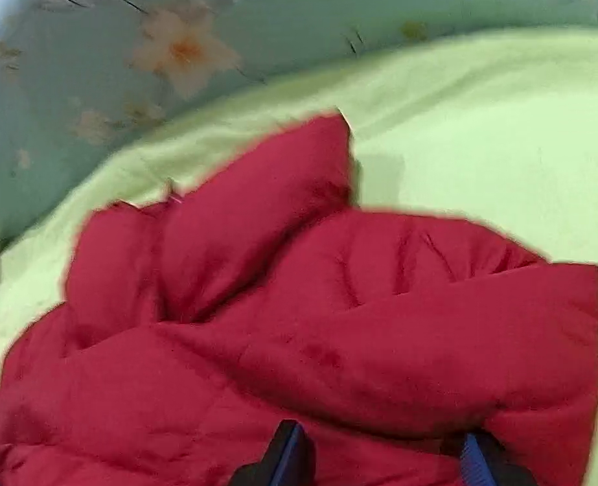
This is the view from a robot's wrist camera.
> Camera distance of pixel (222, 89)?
36.0 cm.
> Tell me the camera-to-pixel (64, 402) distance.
16.2 cm.
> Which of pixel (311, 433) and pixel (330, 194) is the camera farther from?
Pixel (330, 194).
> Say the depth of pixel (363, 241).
17.9 cm.
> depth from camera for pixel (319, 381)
10.8 cm.
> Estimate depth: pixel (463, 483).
8.9 cm.
